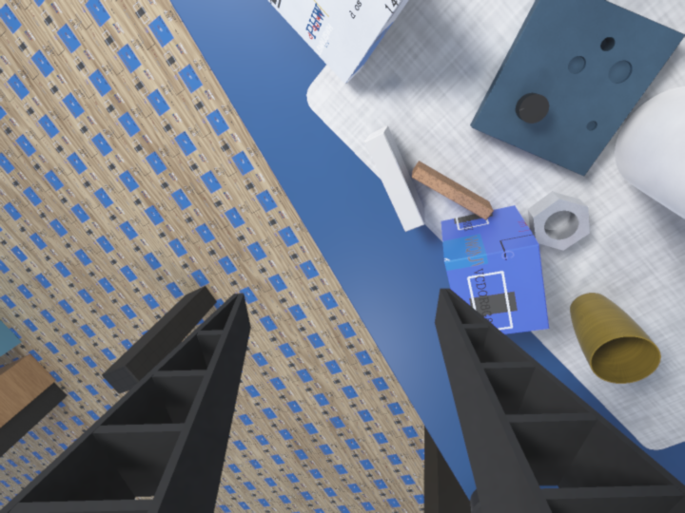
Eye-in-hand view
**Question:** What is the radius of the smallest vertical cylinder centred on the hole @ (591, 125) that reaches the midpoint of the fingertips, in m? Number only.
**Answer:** 0.143

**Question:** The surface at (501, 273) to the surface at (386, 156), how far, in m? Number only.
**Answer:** 0.118

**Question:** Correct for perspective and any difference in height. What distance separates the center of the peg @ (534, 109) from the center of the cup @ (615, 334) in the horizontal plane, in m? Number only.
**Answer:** 0.193

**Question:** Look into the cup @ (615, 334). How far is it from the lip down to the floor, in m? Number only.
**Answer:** 0.068

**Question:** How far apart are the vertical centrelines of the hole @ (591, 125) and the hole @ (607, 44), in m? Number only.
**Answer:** 0.051

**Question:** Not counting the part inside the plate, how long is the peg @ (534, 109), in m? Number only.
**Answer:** 0.014

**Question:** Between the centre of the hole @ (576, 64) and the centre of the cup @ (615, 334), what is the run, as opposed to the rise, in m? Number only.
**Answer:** 0.208

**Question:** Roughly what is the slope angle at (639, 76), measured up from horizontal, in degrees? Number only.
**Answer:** 0

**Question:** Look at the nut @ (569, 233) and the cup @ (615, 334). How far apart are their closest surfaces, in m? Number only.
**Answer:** 0.056

